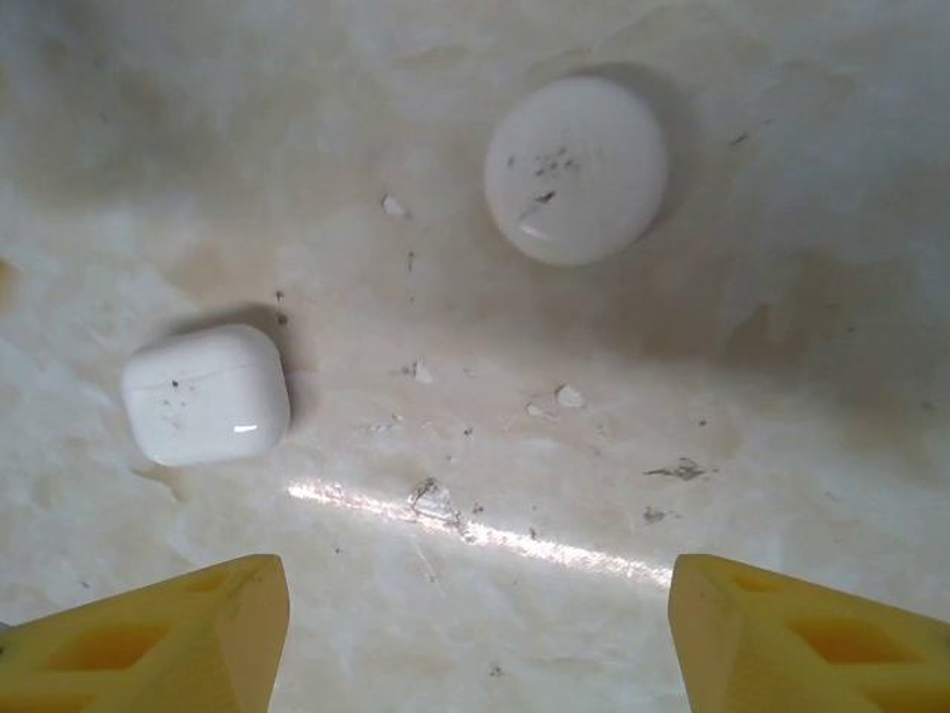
how wide is the flat round white disc, more than 11 centimeters? -> no
Let me know the depth of the flat round white disc. In cm, please. Just the number. -> 15.1
